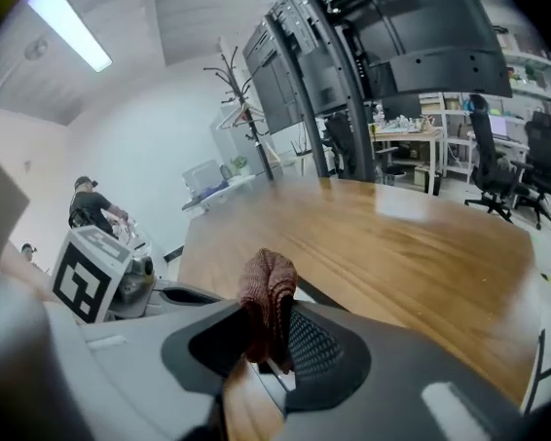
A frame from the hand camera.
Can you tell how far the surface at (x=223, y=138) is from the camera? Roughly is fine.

Roughly 1.6 meters.

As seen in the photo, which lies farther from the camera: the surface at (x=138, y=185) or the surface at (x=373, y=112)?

The surface at (x=373, y=112).

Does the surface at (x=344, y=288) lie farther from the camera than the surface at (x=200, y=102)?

No.

